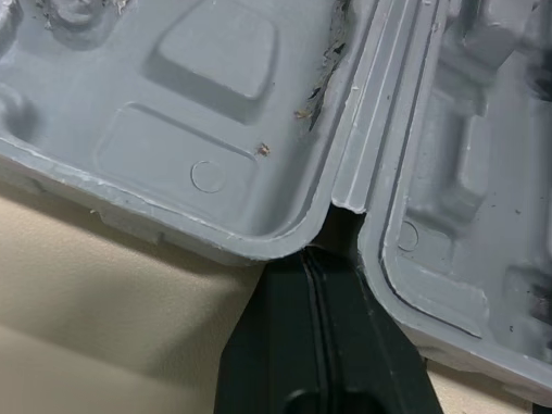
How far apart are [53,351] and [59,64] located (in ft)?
0.207

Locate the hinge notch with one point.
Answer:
(333,216)

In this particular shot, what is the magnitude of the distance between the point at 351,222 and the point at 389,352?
3.1cm

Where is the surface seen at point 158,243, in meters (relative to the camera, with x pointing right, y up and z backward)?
(-0.025, -0.008, -0.091)

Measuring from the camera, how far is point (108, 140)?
0.096m

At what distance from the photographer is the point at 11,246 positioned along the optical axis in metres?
0.085

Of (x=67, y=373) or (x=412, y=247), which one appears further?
(x=412, y=247)

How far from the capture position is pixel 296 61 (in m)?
0.116

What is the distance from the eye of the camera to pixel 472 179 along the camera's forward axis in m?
0.110

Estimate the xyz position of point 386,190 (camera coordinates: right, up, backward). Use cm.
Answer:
(2.3, 0.3, -8.8)

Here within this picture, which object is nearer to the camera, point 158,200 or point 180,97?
point 158,200

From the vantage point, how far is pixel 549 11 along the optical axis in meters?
0.156

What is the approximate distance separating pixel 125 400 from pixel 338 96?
0.078m

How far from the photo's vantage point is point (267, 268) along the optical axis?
3.15 inches

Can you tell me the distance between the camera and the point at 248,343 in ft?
0.218

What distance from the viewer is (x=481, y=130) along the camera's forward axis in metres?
0.119

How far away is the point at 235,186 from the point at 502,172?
0.267 ft
